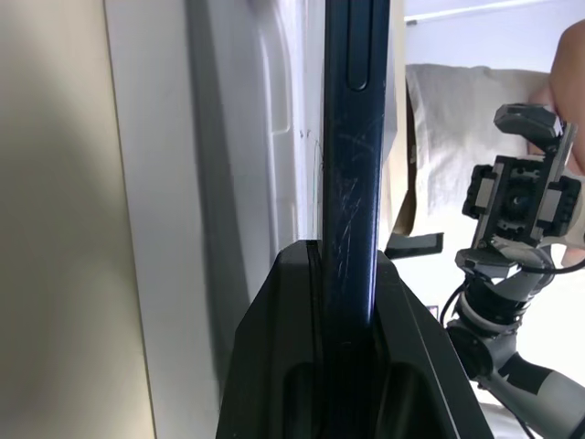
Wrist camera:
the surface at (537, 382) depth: 0.361 meters.
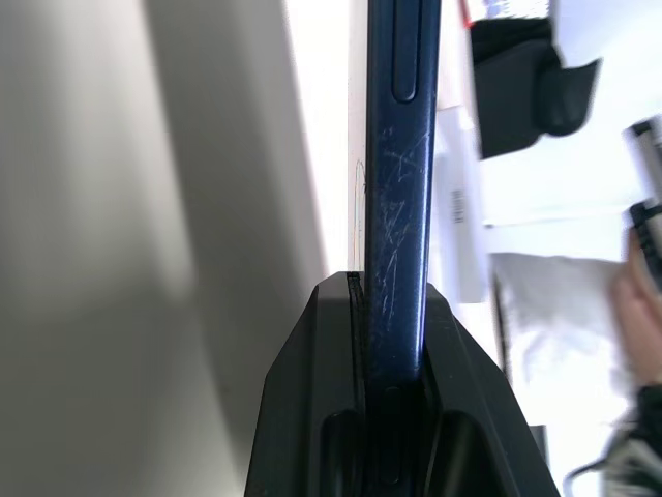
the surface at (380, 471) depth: 0.066 meters.
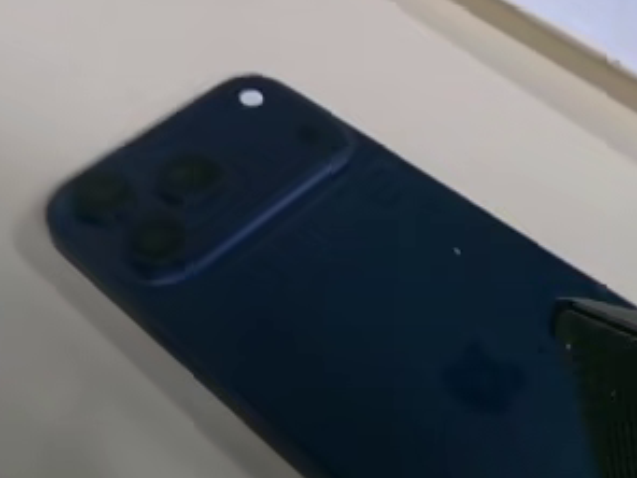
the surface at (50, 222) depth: 0.185 meters.
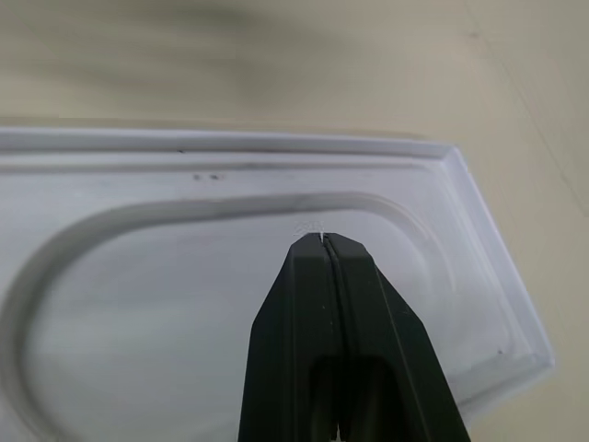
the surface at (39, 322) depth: 0.085 meters.
